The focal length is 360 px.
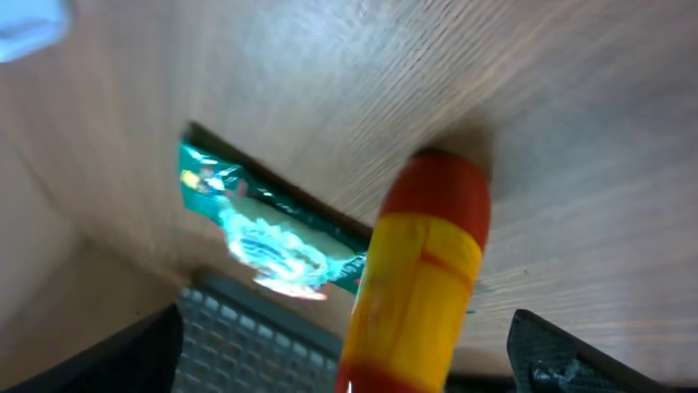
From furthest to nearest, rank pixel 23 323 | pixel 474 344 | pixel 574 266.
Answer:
pixel 23 323
pixel 474 344
pixel 574 266

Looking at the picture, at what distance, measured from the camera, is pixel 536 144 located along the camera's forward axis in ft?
0.58

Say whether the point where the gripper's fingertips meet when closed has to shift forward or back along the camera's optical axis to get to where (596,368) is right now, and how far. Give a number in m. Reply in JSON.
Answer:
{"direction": "back", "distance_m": 0.031}

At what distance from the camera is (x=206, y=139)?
28.8 cm

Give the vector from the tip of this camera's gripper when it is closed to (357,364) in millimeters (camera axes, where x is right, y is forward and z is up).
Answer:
(5, 52, -35)

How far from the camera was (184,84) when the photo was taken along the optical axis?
0.24 meters

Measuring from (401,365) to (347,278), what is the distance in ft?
0.78

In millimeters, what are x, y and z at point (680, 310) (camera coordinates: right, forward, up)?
(224, 235, -77)

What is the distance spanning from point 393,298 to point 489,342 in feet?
1.03

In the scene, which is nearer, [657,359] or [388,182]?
[388,182]

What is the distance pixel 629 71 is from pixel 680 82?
1.7 cm

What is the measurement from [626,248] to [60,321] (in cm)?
104.4

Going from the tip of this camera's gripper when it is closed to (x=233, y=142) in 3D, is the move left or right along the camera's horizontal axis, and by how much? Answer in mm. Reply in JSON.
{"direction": "left", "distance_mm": 87}

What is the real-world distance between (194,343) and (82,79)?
42.2cm

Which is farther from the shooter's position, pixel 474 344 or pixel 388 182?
pixel 474 344

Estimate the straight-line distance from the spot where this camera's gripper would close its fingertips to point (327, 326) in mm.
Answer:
570

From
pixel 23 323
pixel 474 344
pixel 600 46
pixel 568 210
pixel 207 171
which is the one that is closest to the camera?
pixel 600 46

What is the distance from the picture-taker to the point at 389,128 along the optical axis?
0.20 meters

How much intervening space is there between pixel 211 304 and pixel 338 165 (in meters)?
0.45

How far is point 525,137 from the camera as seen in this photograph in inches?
6.89

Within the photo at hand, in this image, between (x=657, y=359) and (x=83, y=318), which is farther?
(x=83, y=318)

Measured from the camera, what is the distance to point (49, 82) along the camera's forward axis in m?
0.31

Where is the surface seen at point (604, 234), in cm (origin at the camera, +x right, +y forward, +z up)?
(15.2, 20.6, -2.3)

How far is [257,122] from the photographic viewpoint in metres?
0.25

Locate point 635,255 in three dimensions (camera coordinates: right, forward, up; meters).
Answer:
(0.175, 0.211, -0.036)

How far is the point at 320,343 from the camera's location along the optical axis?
2.149 feet

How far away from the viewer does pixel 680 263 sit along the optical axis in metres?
0.20
